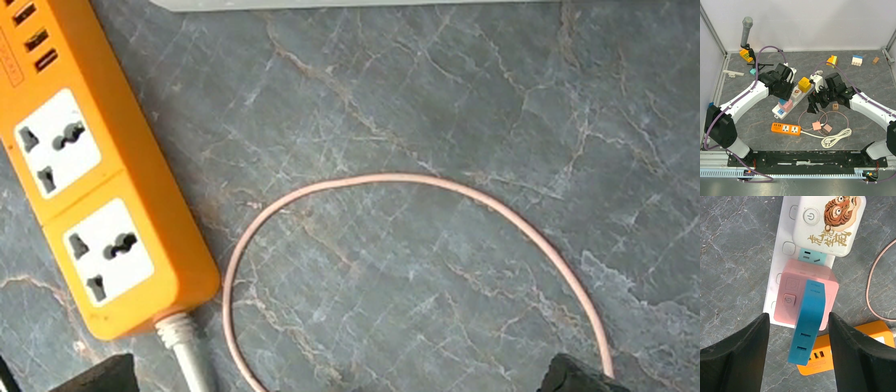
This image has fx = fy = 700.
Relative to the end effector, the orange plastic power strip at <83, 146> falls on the left.
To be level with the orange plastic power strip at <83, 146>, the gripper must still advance 13.5 cm.
